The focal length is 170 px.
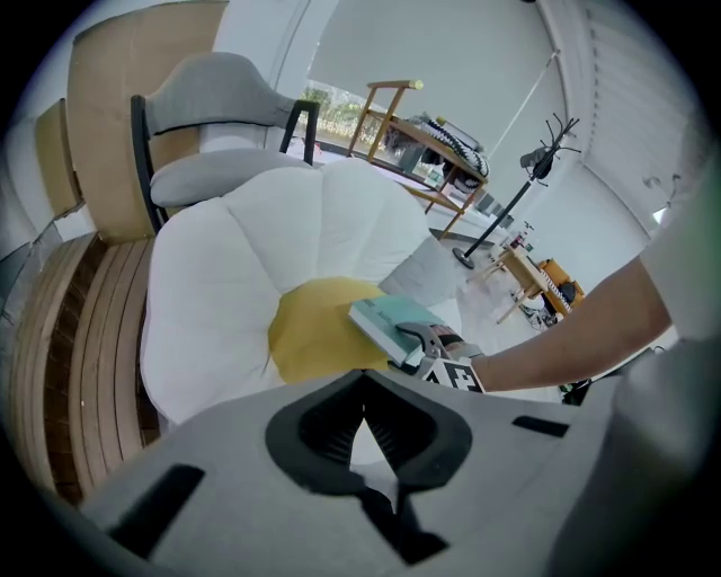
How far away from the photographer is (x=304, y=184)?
371mm

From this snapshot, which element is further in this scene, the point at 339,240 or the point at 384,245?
the point at 384,245

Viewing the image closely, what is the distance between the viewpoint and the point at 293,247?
1.347ft

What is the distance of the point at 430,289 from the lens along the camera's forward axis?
1.900 feet

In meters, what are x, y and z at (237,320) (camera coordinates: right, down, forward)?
(-0.230, 0.057, 0.276)

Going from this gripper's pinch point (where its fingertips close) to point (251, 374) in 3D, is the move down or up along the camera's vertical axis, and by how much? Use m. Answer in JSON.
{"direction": "down", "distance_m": 0.106}

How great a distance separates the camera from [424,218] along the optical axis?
2.046 ft

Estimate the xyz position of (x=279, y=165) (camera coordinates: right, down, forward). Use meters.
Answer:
(-0.205, -0.323, 0.355)

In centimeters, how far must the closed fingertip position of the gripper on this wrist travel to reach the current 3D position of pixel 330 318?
31.3

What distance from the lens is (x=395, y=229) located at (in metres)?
0.569

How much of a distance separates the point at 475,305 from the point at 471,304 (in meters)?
0.064

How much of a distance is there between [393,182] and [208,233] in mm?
568

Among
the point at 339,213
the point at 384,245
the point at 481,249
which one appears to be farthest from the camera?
the point at 481,249

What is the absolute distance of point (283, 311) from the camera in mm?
393

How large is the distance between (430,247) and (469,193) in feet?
2.151

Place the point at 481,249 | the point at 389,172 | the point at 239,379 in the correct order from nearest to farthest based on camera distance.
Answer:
the point at 239,379, the point at 389,172, the point at 481,249

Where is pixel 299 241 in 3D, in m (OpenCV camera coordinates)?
(-0.157, -0.127, 0.417)

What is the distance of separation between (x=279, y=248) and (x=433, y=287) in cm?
50.4

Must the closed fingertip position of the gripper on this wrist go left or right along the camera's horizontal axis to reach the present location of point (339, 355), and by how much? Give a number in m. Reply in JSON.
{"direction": "left", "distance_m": 0.053}

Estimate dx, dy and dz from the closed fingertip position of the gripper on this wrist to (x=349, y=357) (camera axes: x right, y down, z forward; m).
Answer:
(-0.031, 0.099, 0.258)

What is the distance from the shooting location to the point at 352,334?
0.403 metres

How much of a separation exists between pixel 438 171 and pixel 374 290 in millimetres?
1343

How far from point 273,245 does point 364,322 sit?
0.275 metres

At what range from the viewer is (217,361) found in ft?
0.726

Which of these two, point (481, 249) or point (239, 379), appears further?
point (481, 249)

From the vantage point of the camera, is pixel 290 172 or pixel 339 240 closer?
pixel 290 172

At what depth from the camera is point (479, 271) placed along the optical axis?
1.660 meters
